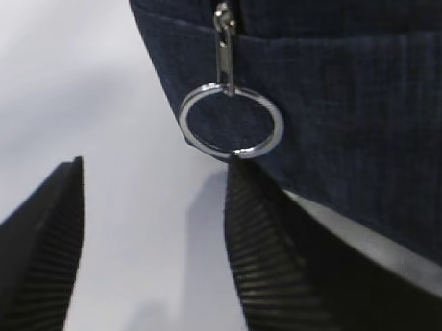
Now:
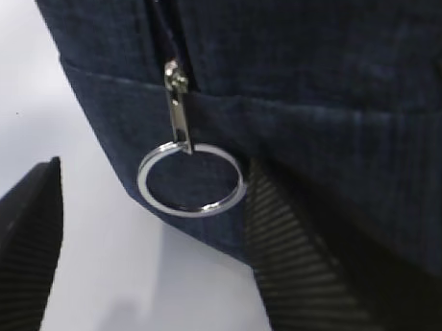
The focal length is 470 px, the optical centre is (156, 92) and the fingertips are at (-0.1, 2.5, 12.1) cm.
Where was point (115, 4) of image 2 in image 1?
out of view
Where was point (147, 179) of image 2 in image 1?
[187, 118]
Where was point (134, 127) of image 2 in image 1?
[189, 68]
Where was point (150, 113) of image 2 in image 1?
[202, 56]
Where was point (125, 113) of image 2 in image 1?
[181, 54]
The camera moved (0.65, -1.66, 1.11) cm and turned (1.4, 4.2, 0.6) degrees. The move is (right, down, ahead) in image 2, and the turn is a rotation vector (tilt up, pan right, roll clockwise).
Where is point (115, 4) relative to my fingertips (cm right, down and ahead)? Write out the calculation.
Match in image 1: out of view, so can't triangulate
Depth by eye ~ 11.0 cm
Right of the camera = (x - centre x) * depth / focal length = (115 - 156) * 11.0 / 470 = -1.0 cm
Down from the camera = (y - centre y) * depth / focal length = (4 - 92) * 11.0 / 470 = -2.1 cm
Offset = (right, down, depth) - fingertips = (-1.0, -2.1, 11.0) - (-0.1, 2.5, 12.1) = (-0.9, -4.6, -1.1) cm
Is that point where the fingertips would close? no
